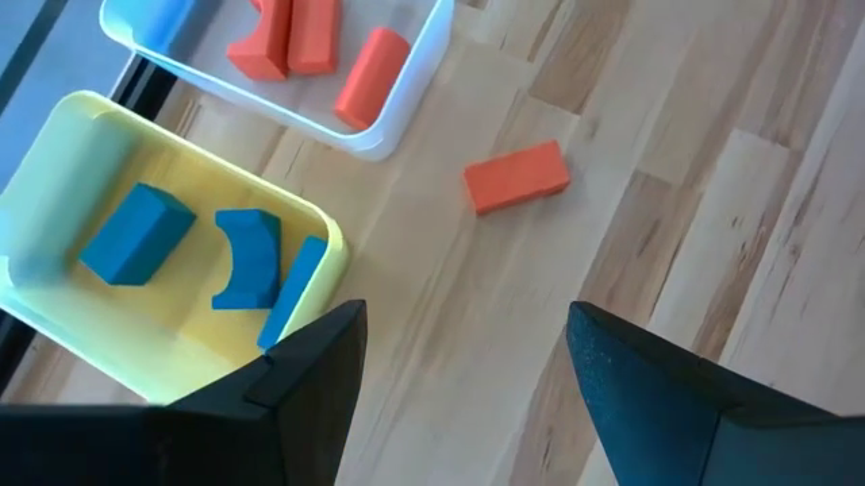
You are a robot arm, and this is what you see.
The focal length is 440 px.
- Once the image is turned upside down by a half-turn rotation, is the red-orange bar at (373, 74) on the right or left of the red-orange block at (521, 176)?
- right
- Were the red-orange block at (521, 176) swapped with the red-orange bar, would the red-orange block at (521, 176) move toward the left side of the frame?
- yes
